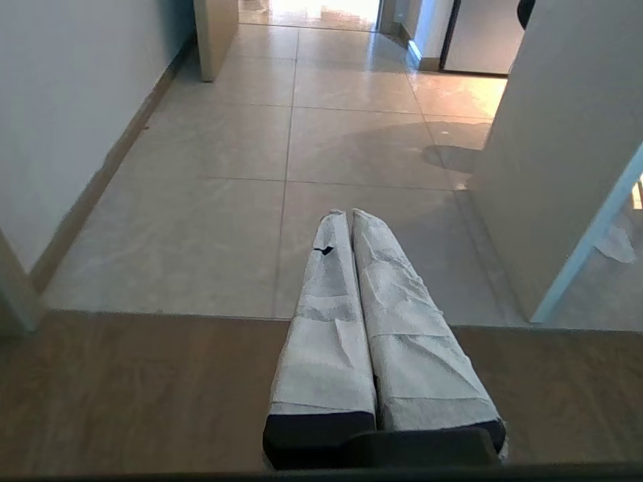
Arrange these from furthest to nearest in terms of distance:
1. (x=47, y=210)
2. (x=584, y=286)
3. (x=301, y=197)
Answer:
1. (x=301, y=197)
2. (x=584, y=286)
3. (x=47, y=210)

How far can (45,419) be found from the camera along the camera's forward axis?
0.85 metres

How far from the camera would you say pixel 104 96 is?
1.42 meters

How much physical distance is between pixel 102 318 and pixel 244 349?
14.30 inches

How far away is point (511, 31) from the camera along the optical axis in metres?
2.29

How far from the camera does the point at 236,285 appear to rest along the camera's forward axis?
1158mm

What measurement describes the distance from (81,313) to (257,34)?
2.24m

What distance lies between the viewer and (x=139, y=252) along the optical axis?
121.9 cm

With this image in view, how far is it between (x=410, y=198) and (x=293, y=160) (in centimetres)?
46.4

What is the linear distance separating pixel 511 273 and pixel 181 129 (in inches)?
52.83

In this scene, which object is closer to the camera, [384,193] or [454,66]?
[384,193]

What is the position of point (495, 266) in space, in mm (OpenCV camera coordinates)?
(514, 76, 1293)

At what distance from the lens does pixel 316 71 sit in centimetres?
233.2

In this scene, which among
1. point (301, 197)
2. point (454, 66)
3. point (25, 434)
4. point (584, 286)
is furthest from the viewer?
point (454, 66)

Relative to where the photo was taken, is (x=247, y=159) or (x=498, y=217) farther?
(x=247, y=159)

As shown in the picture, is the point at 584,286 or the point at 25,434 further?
the point at 584,286

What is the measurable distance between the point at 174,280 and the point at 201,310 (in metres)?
0.13

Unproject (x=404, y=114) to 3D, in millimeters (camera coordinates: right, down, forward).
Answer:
(377, -583, 2012)

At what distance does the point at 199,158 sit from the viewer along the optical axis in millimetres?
1614

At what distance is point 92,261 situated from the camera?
1183mm

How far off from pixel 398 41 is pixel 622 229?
6.228ft

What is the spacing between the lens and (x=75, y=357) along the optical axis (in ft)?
3.15

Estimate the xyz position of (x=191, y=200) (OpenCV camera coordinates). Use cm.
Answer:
(-42.9, -13.3, 141.6)
